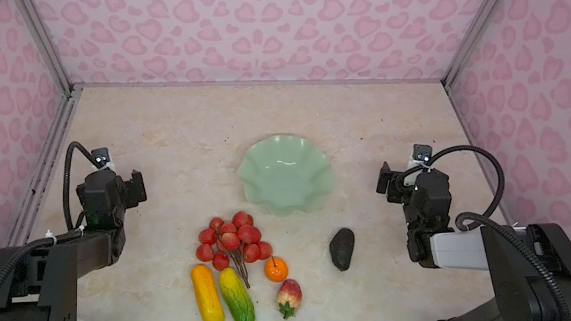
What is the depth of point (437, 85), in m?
1.245
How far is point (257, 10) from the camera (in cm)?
107.7
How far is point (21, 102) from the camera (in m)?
1.035
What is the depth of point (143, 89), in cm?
123.7
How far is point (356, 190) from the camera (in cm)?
100.3
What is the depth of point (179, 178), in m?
1.028
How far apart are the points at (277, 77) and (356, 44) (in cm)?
25.5
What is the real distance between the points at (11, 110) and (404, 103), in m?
1.084
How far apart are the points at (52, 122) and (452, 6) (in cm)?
118.5
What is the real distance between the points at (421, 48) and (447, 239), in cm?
69.1
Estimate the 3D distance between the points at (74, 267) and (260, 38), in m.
0.824
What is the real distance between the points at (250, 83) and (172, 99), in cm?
24.3
